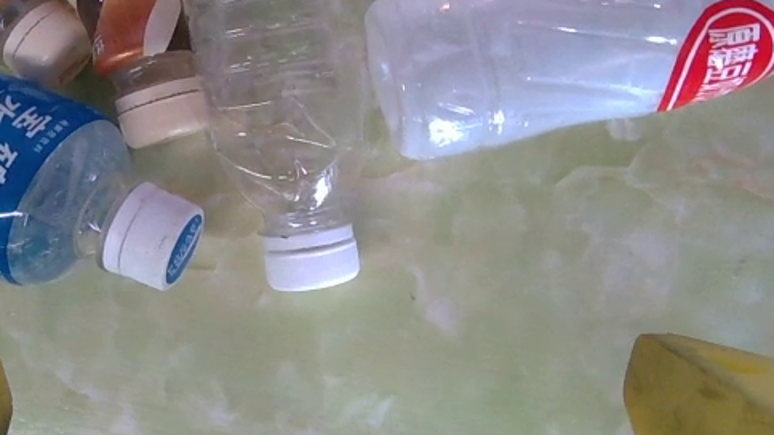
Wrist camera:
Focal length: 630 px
(1) Out of reach or not: with a 90 mm straight-line reach from the fingertips, is the white red-labelled bottle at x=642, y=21 out of reach?
[A] No [B] Yes
Solution: B
(2) Please determine whether the red label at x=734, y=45 is within 300 mm of the gripper's fingertips in straight-line distance.
[A] No [B] Yes
Solution: B
